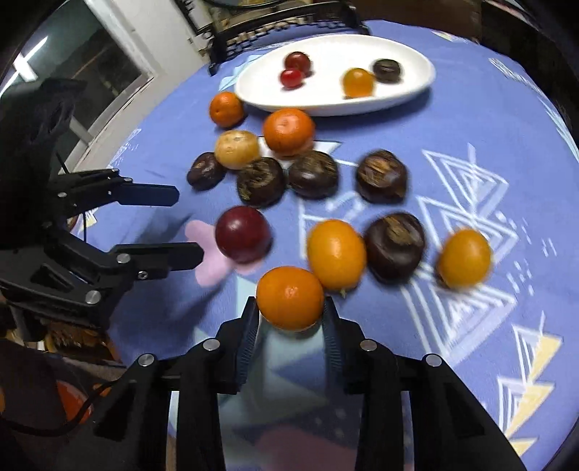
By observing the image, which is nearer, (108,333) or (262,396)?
(262,396)

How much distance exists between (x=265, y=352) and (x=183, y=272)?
98mm

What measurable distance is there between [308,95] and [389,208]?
0.569 feet

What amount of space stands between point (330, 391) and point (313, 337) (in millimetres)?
35

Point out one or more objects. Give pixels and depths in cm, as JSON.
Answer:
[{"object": "white plate", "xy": [326, 105], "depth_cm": 16.0}, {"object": "dark red plum", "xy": [243, 234], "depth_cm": 14.0}, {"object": "small orange", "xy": [290, 297], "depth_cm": 10.2}]

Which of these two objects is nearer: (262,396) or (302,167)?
(262,396)

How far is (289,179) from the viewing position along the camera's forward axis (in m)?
0.16

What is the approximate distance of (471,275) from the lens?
0.09 m

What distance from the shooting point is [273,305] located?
0.340ft

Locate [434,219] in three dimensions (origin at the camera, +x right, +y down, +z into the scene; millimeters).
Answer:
(100, -19, 132)

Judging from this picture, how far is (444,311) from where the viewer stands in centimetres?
10.8

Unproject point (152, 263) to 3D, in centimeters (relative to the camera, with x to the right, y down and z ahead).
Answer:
(-7.0, 0.9, 9.7)

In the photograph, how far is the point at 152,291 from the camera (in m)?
0.17

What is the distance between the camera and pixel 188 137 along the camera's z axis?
27.0cm

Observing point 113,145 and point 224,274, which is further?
point 113,145

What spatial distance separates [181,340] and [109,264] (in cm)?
9.4

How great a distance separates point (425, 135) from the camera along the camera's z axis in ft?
0.52

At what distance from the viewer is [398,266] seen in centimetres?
11.2
